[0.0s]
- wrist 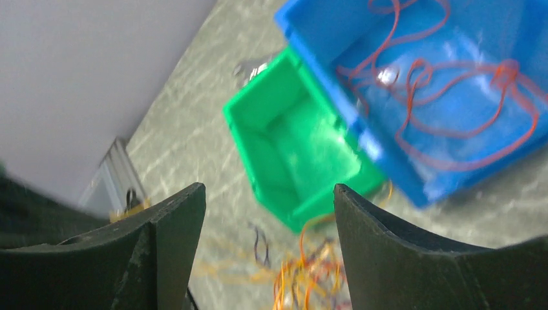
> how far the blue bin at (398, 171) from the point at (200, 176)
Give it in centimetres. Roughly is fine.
The distance from the blue bin at (398, 171) to the point at (200, 176) is 35 centimetres.
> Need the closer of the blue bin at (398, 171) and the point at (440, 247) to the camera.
Weighing the blue bin at (398, 171) against the point at (440, 247) for camera distance, the nearer is the point at (440, 247).
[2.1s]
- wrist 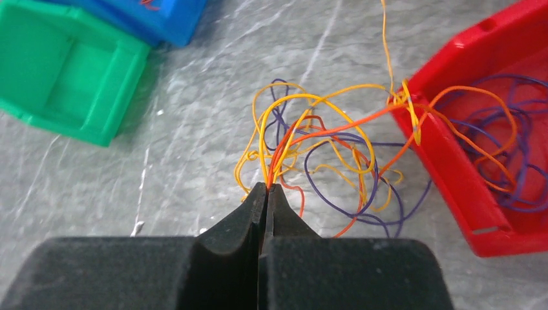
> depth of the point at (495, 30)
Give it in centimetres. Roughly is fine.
In this image, the depth of the point at (495, 30) is roughly 15 centimetres.
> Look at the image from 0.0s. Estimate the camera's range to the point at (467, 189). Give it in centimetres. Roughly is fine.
In camera coordinates, the point at (467, 189) has a depth of 26 centimetres.
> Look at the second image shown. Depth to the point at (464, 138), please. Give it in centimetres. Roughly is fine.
In camera coordinates, the point at (464, 138) has a depth of 19 centimetres.
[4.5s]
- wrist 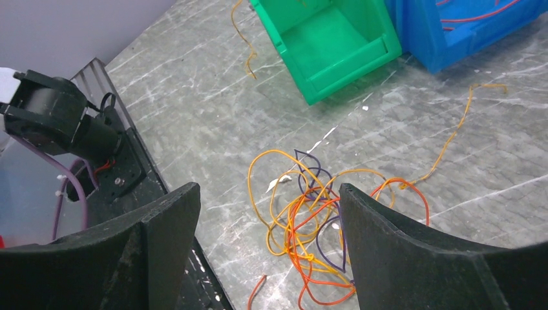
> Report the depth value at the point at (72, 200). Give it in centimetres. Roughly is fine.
The camera is separated from the point at (72, 200) by 44 centimetres.
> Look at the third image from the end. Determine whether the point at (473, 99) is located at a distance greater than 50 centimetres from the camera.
nope
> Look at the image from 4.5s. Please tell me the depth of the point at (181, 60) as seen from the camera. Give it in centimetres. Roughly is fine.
The point at (181, 60) appears at a camera distance of 51 centimetres.
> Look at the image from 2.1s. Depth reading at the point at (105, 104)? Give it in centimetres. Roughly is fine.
Looking through the camera, the point at (105, 104) is about 29 centimetres away.
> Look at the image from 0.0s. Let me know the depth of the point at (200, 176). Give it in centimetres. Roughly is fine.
The depth of the point at (200, 176) is 48 centimetres.
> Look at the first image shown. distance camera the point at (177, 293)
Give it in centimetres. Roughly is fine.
Relative to the camera, the point at (177, 293) sits at a depth of 11 centimetres.
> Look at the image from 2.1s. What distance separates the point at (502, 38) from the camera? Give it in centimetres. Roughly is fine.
The z-distance from the camera to the point at (502, 38) is 16 centimetres.
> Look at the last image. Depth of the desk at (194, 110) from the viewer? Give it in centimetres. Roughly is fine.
The distance from the camera to the desk at (194, 110) comes out to 44 centimetres.
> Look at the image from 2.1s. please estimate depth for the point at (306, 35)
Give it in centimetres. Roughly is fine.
The camera sees the point at (306, 35) at a depth of 27 centimetres.
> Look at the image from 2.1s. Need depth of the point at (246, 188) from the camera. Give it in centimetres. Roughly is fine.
The camera is separated from the point at (246, 188) by 26 centimetres.
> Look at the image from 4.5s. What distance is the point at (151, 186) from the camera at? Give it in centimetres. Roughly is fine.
The image puts the point at (151, 186) at a depth of 40 centimetres.
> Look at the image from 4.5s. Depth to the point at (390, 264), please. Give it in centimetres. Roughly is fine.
The depth of the point at (390, 264) is 8 centimetres.
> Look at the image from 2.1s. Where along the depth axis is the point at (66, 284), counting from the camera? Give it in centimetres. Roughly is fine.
Relative to the camera, the point at (66, 284) sits at a depth of 3 centimetres.
